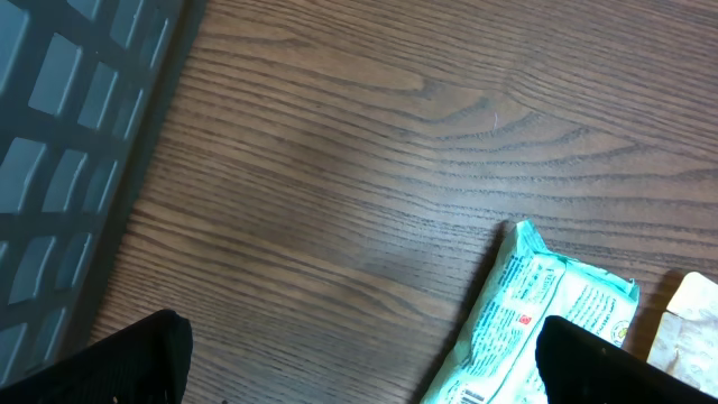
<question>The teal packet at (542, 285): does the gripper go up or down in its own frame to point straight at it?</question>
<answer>down</answer>
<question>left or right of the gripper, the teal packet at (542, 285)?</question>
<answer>right</answer>
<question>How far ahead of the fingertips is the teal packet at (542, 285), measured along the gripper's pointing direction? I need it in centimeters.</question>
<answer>7.4</answer>
